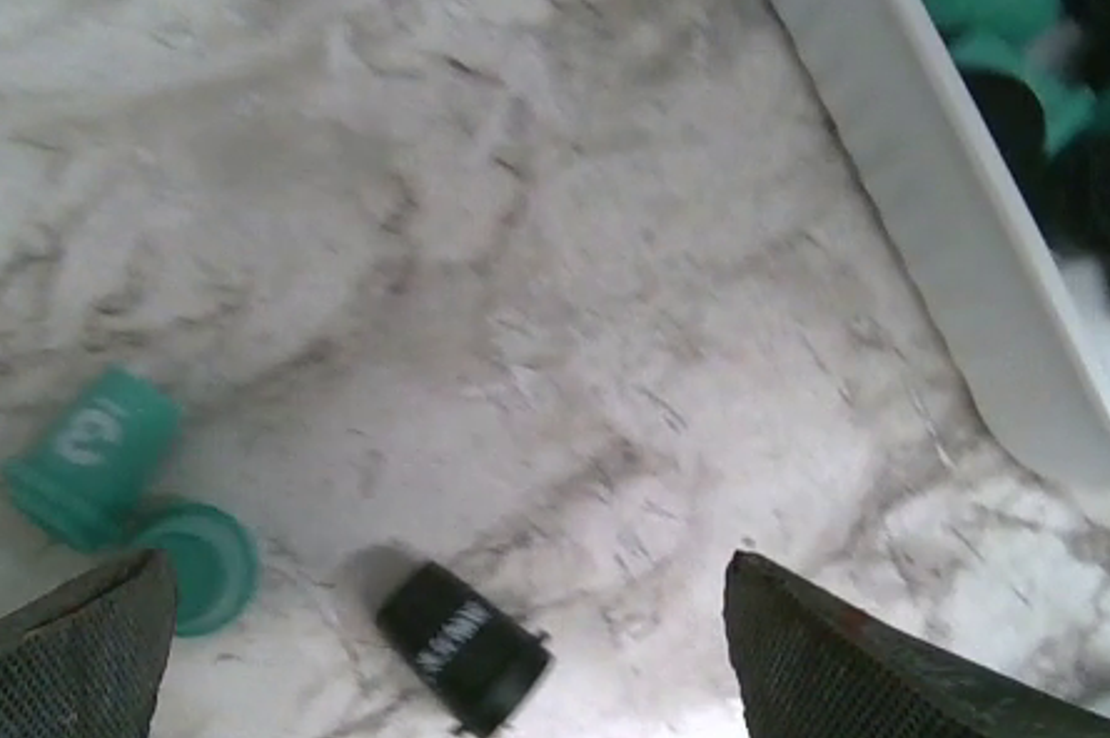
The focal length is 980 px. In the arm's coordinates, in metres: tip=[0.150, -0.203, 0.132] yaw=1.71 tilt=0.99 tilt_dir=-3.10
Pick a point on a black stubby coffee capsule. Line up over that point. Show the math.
Black stubby coffee capsule: at (460, 642)
Spot straight below the gripper: (365, 565)
Error right in the image ≈ 0.024 m
Error up in the image ≈ -0.019 m
Image right, in the arm's axes = (cos(yaw), sin(yaw)) = (cos(1.71), sin(1.71)) = (-0.139, 0.990)
Image up, in the arm's axes = (-sin(yaw), cos(yaw)) = (-0.990, -0.139)
Move = error right × image right + error up × image up = 0.024 × (-0.139, 0.990) + (-0.019) × (-0.990, -0.139) = (0.015, 0.026) m
Goal = tip + move = (0.150, -0.203) + (0.015, 0.026) = (0.165, -0.177) m
Distance to move = √(0.015² + 0.026²) = 0.030 m
Already lined up (within 0.02 m)? 0.030 ≥ 0.02, so no
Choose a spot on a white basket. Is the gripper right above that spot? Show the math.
White basket: at (1101, 400)
Spot straight below the gripper: (365, 565)
Error right in the image ≈ 0.179 m
Error up in the image ≈ 0.040 m
Image right, in the arm's axes = (cos(yaw), sin(yaw)) = (cos(1.71), sin(1.71)) = (-0.139, 0.990)
Image up, in the arm's axes = (-sin(yaw), cos(yaw)) = (-0.990, -0.139)
Move = error right × image right + error up × image up = 0.179 × (-0.139, 0.990) + 0.040 × (-0.990, -0.139) = (-0.064, 0.172) m
Goal = tip + move = (0.150, -0.203) + (-0.064, 0.172) = (0.086, -0.031) m
Distance to move = √((-0.064)² + 0.172²) = 0.184 m
Lined up (within 0.02 m)? 0.184 ≥ 0.02, so no
